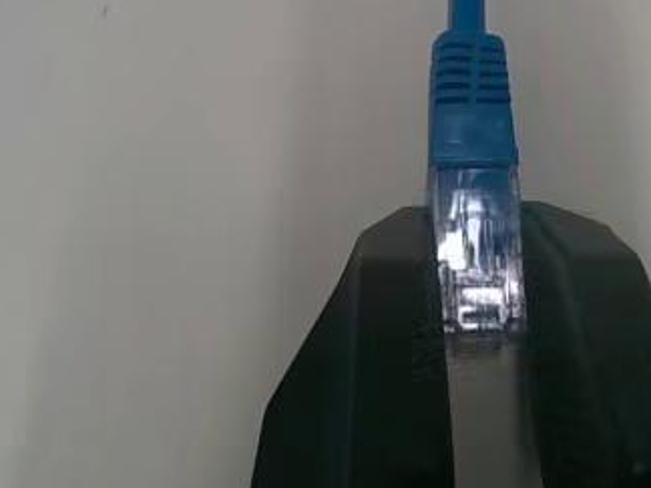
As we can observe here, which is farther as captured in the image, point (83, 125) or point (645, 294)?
point (83, 125)

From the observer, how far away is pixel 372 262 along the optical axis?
8.0cm

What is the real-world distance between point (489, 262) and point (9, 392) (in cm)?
6.6

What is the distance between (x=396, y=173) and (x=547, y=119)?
0.022 metres

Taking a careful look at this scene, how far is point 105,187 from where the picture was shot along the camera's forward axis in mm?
118

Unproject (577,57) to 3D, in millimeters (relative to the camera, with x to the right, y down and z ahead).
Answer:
(36, -27, 108)

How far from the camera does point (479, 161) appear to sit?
0.297 ft

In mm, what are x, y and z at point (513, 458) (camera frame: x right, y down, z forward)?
(21, 24, 90)

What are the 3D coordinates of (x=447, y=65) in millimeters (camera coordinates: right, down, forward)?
(15, -23, 97)

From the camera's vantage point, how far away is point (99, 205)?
117 mm

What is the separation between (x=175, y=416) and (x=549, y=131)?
6.1 cm

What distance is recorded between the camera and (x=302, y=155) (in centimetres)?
11.2

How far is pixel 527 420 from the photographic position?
92 mm

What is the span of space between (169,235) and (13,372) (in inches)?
1.06

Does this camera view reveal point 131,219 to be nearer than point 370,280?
No

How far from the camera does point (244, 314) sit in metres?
0.106

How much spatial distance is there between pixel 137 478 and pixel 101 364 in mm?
16

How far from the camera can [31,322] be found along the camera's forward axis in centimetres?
11.3

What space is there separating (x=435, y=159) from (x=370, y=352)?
0.031 metres

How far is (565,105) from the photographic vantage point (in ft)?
0.347

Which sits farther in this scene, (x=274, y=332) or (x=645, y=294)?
(x=274, y=332)
